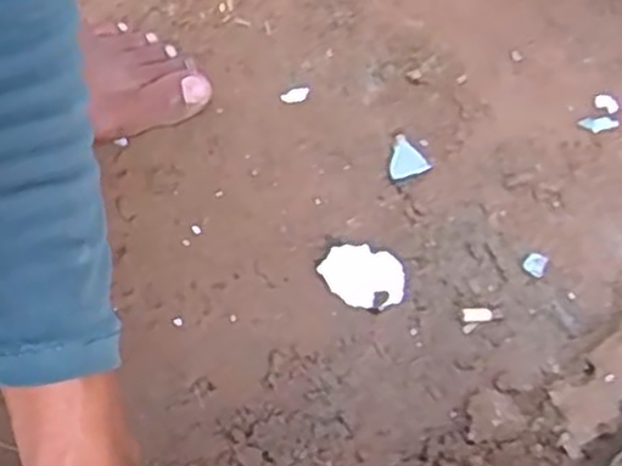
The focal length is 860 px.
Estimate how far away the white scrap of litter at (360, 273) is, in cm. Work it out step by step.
Edges: (317, 272), (405, 272)
Real size ≈ 5.6 cm
Apparent size = 405 - 317 = 88 px
Distance from the camera = focal length × real size / apparent size = 860 × 5.6 / 88 = 54.7 cm
